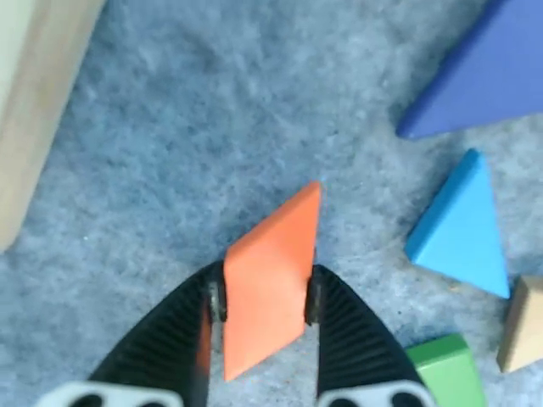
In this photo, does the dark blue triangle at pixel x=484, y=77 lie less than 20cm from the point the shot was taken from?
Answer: Yes
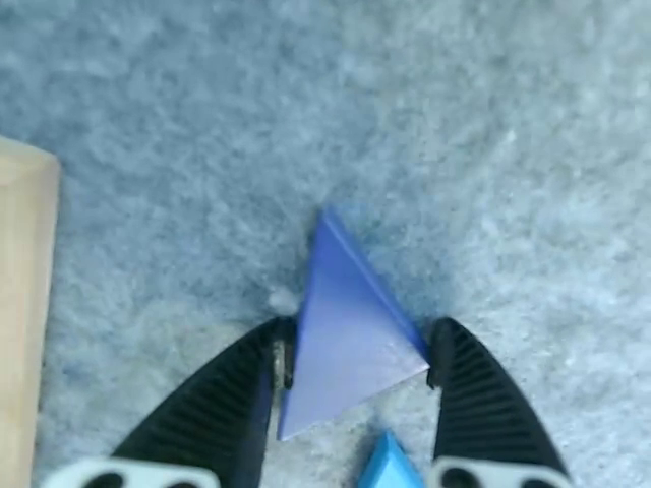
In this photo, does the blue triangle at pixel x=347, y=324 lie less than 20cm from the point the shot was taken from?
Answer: Yes
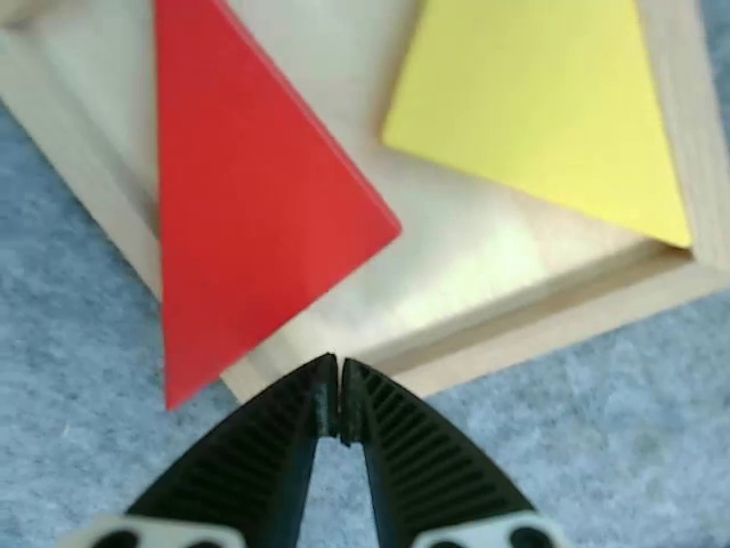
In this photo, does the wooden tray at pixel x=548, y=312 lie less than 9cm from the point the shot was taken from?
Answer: No
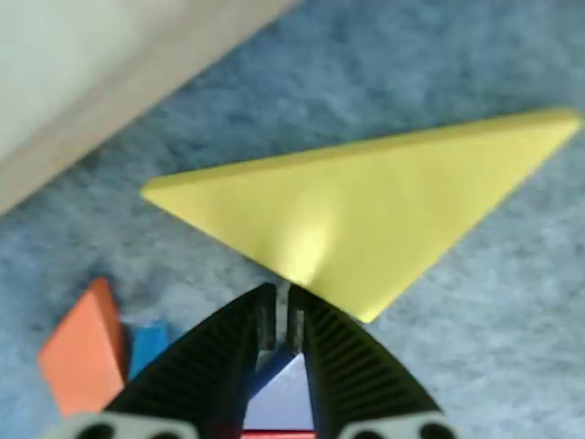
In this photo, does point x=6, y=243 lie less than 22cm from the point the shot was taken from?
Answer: Yes
